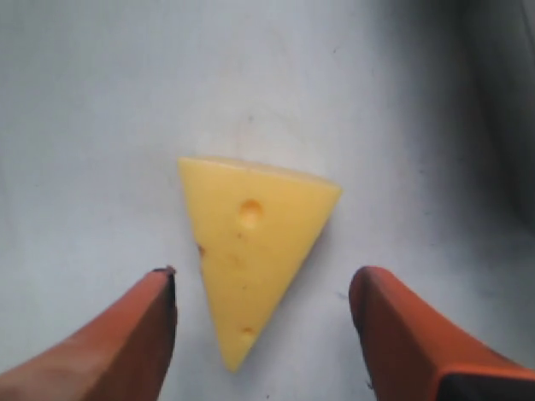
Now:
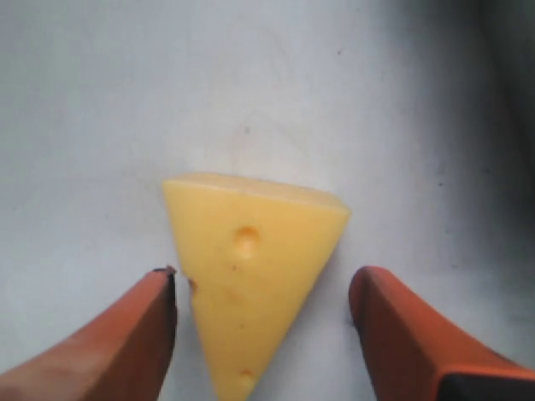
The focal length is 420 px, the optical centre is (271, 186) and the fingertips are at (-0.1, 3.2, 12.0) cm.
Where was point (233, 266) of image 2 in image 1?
[239, 234]
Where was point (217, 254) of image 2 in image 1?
[224, 224]
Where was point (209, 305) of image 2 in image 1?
[217, 268]
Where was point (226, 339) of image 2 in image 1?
[231, 298]
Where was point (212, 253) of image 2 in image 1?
[220, 223]
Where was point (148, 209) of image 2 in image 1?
[159, 191]
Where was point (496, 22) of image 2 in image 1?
[472, 25]
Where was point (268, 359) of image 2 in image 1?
[268, 315]
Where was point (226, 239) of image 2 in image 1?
[232, 210]
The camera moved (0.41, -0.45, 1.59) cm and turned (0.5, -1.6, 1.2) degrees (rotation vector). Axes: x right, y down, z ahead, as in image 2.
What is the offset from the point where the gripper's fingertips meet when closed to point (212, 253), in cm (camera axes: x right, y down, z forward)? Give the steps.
Match in image 1: (220, 223)
Lens distortion: small
With the camera's turn undone = (220, 223) rotated by (-0.5, 1.6, -1.2) degrees = (233, 228)
Parallax in y = 228 - 253 = -25 px
Pixels from centre = 228 - 186 = 42 px
Depth = (focal length × move down - pixels from centre × move ahead) / parallax = (420 × (-0.45) - 42 × 1.59) / (-25) = (-189 - 66.78) / (-25) = -255.78 / (-25) = 10.2 cm
Right of the camera = (x - centre x) × depth / focal length = (212 - 271) × 10.2 / 420 = -1.4 cm
Down from the camera = (y - centre y) × depth / focal length = (253 - 186) × 10.2 / 420 = 1.6 cm
From the fingertips = (right, down, depth) - fingertips = (-1.4, 1.6, 10.2) - (-0.1, 3.2, 12.0) = (-1.3, -1.6, -1.8) cm
Would closing now pinch that exact spot? no
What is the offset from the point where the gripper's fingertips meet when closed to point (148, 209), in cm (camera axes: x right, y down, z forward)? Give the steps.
Match in image 1: (159, 191)
Lens distortion: small
With the camera's turn undone = (159, 191) rotated by (-0.5, 1.6, -1.2) degrees = (172, 197)
Parallax in x = 172 - 148 = 24 px
Pixels from centre = 172 - 271 = -99 px
Depth = (focal length × move right - pixels from centre × move ahead) / parallax = (420 × 0.41 - (-99) × 1.59) / 24 = (172.2 - (-157.41)) / 24 = 329.61 / 24 = 13.7 cm
Right of the camera = (x - centre x) × depth / focal length = (148 - 271) × 13.7 / 420 = -4.0 cm
Down from the camera = (y - centre y) × depth / focal length = (209 - 186) × 13.7 / 420 = 0.8 cm
From the fingertips = (right, down, depth) - fingertips = (-4.0, 0.8, 13.7) - (-0.1, 3.2, 12.0) = (-3.9, -2.4, 1.7) cm
Would closing now pinch that exact spot? no
